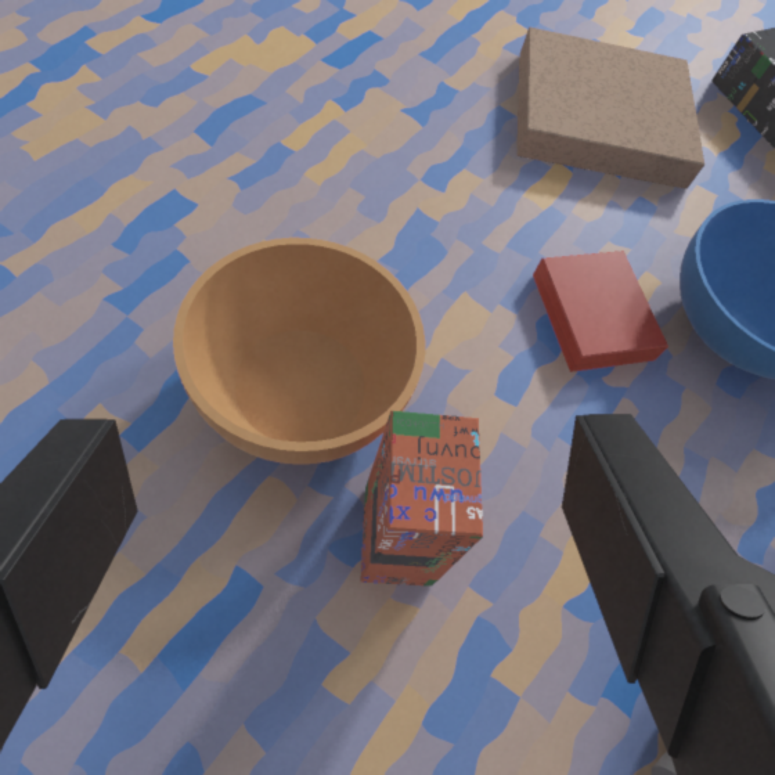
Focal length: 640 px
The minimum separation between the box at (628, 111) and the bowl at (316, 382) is 15.9 cm.
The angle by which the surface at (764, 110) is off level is 90 degrees.
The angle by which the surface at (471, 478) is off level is 1 degree.
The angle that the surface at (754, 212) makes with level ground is 86 degrees.
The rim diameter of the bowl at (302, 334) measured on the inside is 9.3 cm.
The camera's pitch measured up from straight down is 29 degrees.
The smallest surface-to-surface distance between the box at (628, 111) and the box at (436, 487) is 22.6 cm.
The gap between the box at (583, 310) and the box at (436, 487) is 9.9 cm.
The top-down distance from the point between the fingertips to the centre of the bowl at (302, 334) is 9.7 cm.
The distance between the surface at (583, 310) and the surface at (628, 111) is 15.7 cm.
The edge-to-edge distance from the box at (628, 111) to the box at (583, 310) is 7.4 cm.
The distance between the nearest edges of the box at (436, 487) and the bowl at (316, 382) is 0.6 cm.
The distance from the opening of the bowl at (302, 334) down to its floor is 4.4 cm.
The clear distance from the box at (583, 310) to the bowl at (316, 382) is 8.8 cm.
